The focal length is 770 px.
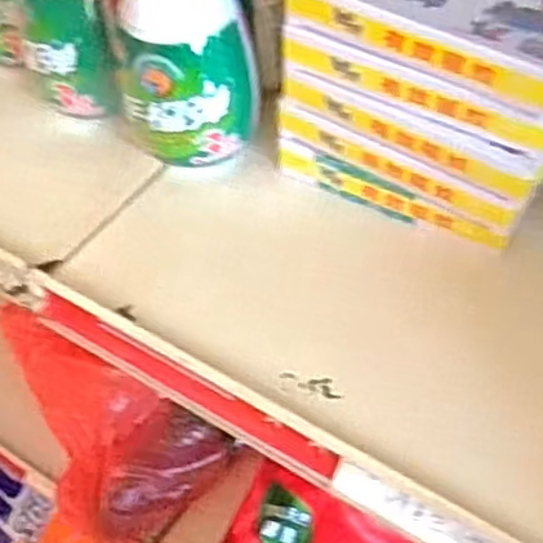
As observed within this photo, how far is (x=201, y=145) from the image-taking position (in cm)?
43.6

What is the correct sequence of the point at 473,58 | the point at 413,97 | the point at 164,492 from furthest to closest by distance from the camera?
the point at 164,492 → the point at 413,97 → the point at 473,58

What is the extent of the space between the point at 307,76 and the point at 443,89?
77 mm

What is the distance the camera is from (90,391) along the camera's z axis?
2.276ft

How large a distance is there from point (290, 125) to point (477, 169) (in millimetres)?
116

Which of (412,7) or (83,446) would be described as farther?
(83,446)

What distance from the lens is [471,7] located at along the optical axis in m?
0.349

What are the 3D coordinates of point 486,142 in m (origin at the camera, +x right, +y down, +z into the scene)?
(0.102, -0.061, 0.358)

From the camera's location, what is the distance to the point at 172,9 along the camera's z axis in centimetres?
39.2

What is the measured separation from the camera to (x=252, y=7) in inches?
17.77

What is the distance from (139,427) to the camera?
0.703m

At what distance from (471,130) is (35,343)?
45.8 centimetres

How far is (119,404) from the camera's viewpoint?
0.695 m

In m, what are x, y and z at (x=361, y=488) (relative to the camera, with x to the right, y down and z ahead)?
(0.042, 0.100, 0.357)

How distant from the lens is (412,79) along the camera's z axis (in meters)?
0.359

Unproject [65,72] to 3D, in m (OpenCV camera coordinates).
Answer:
(-0.117, -0.113, 0.448)

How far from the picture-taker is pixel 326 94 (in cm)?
39.7

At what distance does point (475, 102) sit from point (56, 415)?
50.3 centimetres

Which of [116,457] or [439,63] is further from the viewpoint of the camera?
[116,457]

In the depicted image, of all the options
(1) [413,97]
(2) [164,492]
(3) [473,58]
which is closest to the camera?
(3) [473,58]

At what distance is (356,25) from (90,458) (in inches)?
19.51

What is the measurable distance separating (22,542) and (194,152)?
29.95 inches
